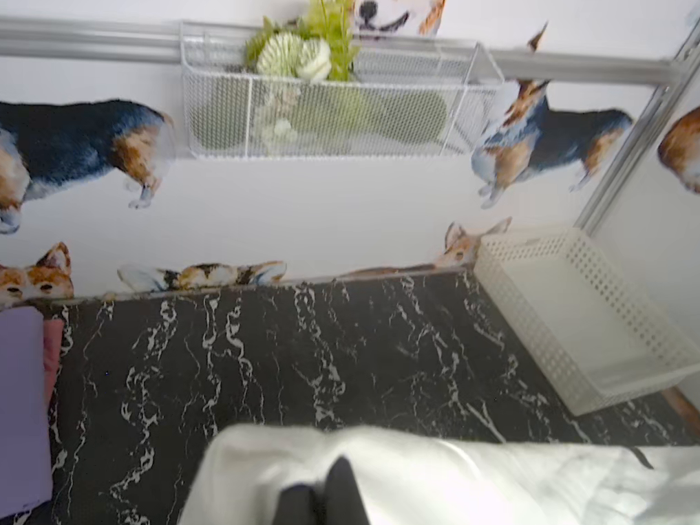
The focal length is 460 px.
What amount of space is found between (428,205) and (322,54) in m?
0.446

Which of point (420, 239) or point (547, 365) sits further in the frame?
point (420, 239)

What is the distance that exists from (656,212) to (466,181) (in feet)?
1.177

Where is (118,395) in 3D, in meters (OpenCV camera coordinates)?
(-0.331, 0.175, 0.656)

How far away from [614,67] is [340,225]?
509 mm

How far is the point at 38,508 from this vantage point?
21.64 inches

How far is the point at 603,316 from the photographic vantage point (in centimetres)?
94.8

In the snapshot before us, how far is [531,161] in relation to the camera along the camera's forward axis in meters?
0.857

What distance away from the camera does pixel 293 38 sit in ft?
1.583

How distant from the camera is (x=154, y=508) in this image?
57.4 centimetres

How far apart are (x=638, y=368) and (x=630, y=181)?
1.073 feet

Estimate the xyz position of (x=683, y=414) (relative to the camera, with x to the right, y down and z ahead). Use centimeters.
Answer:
(56.1, 23.6, 83.8)

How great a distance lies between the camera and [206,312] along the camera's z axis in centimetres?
78.2

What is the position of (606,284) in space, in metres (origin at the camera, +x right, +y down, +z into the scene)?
(0.507, 0.036, 0.958)

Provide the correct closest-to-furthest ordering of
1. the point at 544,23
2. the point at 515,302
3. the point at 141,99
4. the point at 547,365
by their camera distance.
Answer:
the point at 141,99
the point at 544,23
the point at 547,365
the point at 515,302

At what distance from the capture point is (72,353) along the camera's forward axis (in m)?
0.683

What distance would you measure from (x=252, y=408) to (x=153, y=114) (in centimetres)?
41.2

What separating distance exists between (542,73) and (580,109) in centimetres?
13.3

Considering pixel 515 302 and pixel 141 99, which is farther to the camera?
pixel 515 302

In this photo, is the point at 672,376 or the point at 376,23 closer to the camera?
the point at 376,23

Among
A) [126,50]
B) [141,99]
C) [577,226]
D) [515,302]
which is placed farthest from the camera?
[577,226]

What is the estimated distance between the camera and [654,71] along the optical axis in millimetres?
773

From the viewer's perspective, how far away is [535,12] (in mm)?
656
